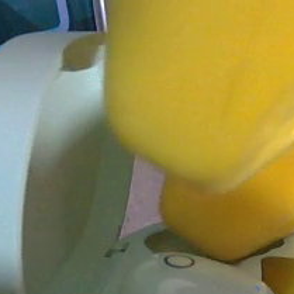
**Relative to the camera, is pixel (58, 21) farther off than pixel (220, 218)?**
yes

**Depth comparison between pixel (276, 173) and pixel (79, 24): which is farther?**
pixel (79, 24)

**Which one is deeper in the image, pixel (102, 6) or pixel (272, 9)?**
pixel (102, 6)

**What depth would a depth sensor at the camera report for pixel (14, 154)? I need it in millimeters. Roughly is fine. Write numbers in words.**
fifty-four millimetres

